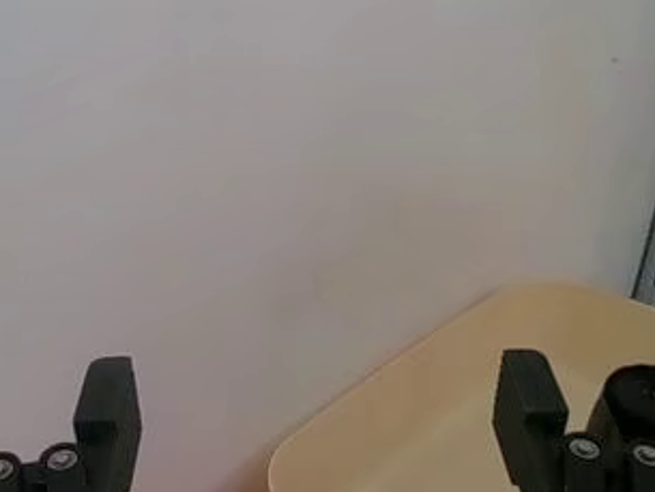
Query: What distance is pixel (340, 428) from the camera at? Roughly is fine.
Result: 19 inches
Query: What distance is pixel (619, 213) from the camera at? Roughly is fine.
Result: 32 inches
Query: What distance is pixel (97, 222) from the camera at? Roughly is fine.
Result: 13 inches
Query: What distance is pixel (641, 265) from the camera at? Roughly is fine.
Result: 36 inches
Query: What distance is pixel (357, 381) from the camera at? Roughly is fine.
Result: 20 inches
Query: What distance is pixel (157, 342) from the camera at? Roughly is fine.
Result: 14 inches
